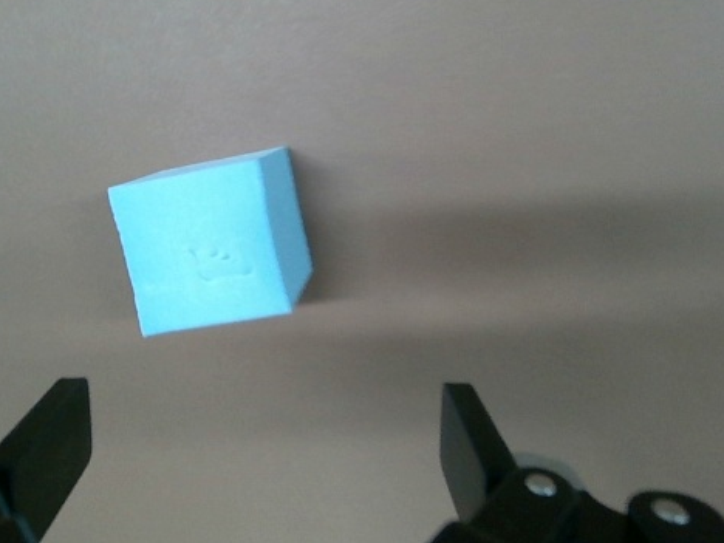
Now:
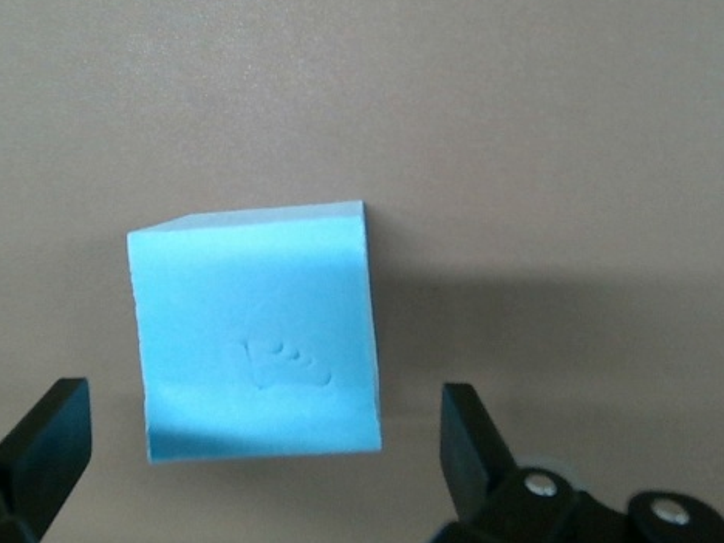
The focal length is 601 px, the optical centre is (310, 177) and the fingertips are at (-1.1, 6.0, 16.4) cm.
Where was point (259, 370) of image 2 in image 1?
[204, 269]
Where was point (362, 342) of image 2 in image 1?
[273, 248]
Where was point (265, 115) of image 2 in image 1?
[208, 90]
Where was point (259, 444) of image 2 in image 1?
[211, 316]
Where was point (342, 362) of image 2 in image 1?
[258, 258]
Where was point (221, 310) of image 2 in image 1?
[175, 231]
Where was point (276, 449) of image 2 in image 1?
[223, 318]
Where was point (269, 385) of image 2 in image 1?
[212, 278]
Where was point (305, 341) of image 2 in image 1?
[231, 246]
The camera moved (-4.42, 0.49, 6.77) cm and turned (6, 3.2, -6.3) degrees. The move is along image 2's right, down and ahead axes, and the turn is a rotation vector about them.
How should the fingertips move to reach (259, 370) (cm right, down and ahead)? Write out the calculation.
Same point in image 1: (204, 269)
Lens distortion: small
Corrected for the turn = (204, 269) rotated by (-6, -3.2, 6.3) degrees = (153, 322)
Shift in x = 153 - 259 = -106 px
Pixels from centre = 153 - 310 = -157 px
Depth = (focal length * move right - pixels from centre * move ahead) / shift = (601 * (-4.42) - (-157) * 6.77) / (-106) = (-2656.42 - (-1062.89)) / (-106) = -1593.53 / (-106) = 15.0 cm
Right of the camera = (x - centre x) * depth / focal length = (259 - 310) * 15.0 / 601 = -1.3 cm
Down from the camera = (y - centre y) * depth / focal length = (370 - 177) * 15.0 / 601 = 4.8 cm
From the fingertips = (right, down, depth) - fingertips = (-1.3, 4.8, 15.0) - (-1.1, 6.0, 16.4) = (-0.2, -1.2, -1.4) cm
Between the fingers? maybe
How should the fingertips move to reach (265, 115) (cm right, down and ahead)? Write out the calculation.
Same point in image 1: (208, 90)
Lens distortion: small
Corrected for the turn = (208, 90) rotated by (-6, -3.2, 6.3) degrees = (181, 140)
Shift in x = 181 - 265 = -84 px
Pixels from centre = 181 - 310 = -129 px
Depth = (focal length * move right - pixels from centre * move ahead) / shift = (601 * (-4.42) - (-129) * 6.77) / (-84) = (-2656.42 - (-873.33)) / (-84) = -1783.09 / (-84) = 21.2 cm
Right of the camera = (x - centre x) * depth / focal length = (265 - 310) * 21.2 / 601 = -1.6 cm
Down from the camera = (y - centre y) * depth / focal length = (115 - 177) * 21.2 / 601 = -2.2 cm
From the fingertips = (right, down, depth) - fingertips = (-1.6, -2.2, 21.2) - (-1.1, 6.0, 16.4) = (-0.5, -8.2, 4.8) cm
Between the fingers? no
